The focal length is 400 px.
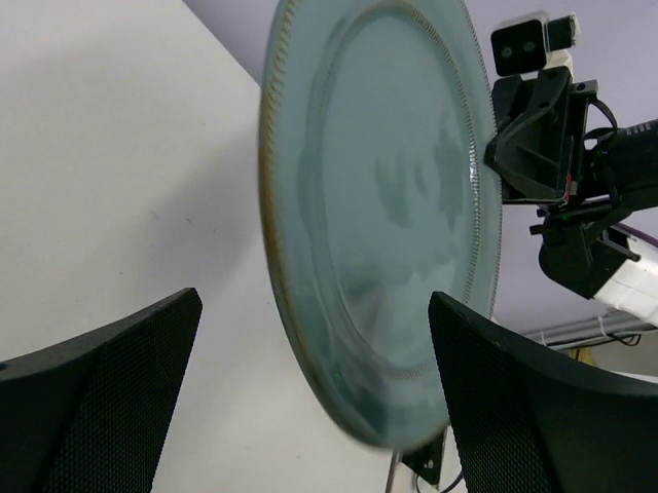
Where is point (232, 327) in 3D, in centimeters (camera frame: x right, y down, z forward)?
(-9.6, 7.9, 40.9)

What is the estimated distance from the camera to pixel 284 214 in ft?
0.348

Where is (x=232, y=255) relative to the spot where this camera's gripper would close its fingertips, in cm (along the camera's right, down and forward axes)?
(-9.8, -1.1, 29.2)

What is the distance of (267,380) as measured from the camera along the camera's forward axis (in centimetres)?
41.4

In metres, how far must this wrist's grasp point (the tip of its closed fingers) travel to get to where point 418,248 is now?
0.074

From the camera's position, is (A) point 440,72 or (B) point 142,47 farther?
(B) point 142,47

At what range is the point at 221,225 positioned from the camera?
17.57 inches

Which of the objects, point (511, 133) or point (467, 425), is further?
point (511, 133)

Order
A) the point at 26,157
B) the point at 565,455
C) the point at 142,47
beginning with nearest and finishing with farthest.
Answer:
1. the point at 565,455
2. the point at 26,157
3. the point at 142,47

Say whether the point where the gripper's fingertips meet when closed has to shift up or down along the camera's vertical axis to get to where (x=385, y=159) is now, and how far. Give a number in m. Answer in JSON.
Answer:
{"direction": "up", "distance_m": 0.057}

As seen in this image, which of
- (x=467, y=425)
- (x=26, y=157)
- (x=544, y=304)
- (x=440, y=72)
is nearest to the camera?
(x=467, y=425)

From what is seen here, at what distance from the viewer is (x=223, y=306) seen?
1.344 ft

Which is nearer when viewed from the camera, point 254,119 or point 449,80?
point 449,80

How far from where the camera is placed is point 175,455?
0.327 metres

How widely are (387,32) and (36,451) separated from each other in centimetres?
17.9

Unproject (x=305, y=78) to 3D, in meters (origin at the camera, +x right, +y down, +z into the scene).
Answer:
(-0.006, -0.050, 0.118)

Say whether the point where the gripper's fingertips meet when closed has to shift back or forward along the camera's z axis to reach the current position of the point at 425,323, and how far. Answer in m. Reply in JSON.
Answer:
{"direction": "forward", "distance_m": 0.046}

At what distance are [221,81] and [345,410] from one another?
0.510m

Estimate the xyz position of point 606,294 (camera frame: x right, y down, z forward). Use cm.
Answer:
(26.2, 4.2, 37.4)

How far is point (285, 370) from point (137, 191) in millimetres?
238

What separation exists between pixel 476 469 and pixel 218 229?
382 millimetres

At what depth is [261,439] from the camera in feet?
1.263

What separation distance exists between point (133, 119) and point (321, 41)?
14.11 inches

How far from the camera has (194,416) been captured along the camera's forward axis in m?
0.349

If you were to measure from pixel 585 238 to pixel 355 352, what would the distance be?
12.33 inches

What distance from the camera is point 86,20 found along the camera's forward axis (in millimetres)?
419

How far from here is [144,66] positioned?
1.480ft
